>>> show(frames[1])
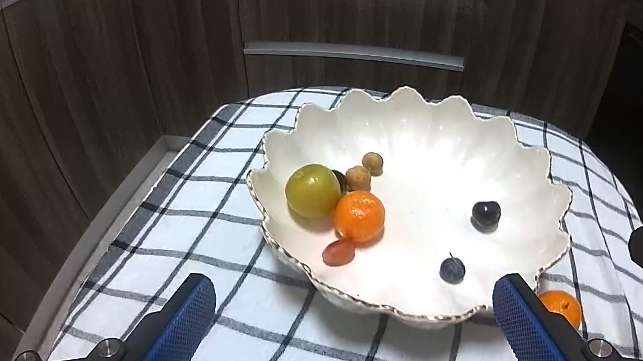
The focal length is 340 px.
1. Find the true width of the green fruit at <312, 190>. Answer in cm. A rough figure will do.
5
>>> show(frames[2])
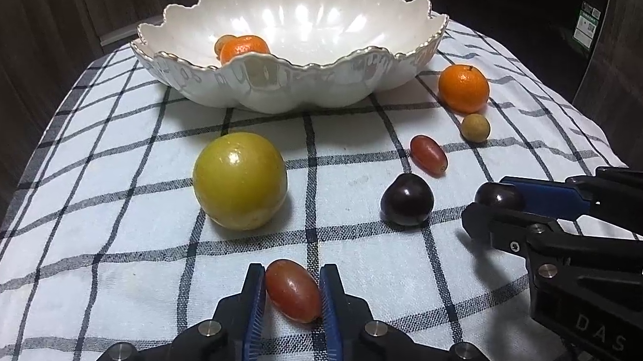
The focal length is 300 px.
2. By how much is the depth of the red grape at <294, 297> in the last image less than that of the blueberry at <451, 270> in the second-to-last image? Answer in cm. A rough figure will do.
15
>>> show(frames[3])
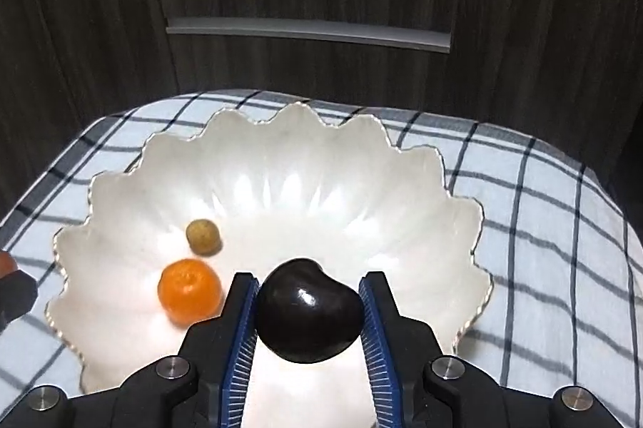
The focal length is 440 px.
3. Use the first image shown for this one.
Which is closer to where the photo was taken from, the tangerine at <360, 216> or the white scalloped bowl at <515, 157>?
tangerine
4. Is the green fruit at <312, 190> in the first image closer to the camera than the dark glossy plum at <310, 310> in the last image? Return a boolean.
False
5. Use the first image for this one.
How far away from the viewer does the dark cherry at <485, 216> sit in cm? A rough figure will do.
30
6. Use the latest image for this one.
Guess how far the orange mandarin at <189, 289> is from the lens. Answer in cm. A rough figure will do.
27
